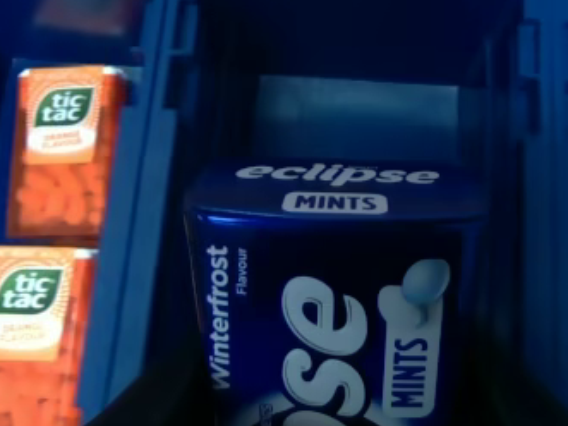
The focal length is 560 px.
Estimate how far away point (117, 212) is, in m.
0.134
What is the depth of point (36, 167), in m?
0.188
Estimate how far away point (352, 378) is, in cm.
6.4
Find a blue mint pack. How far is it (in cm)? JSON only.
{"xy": [330, 241], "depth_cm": 6.1}
